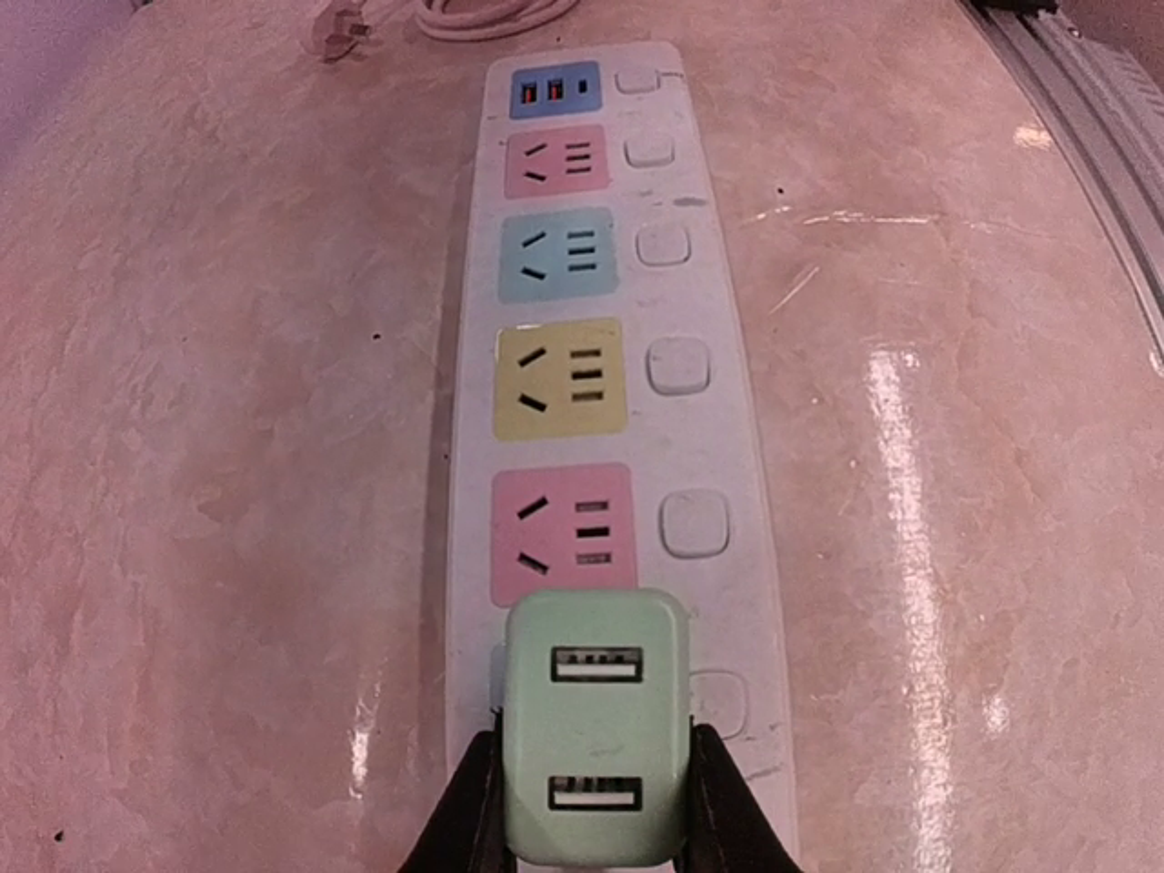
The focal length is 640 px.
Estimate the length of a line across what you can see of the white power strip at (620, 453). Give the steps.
Actual size ~ 7.5 cm
Edge pixels: (453, 463), (757, 445)
Size in pixels = sqrt((757 - 453)**2 + (463 - 445)**2) = 305 px
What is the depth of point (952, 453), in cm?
17.5
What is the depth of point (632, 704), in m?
0.080
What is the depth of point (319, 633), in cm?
17.5
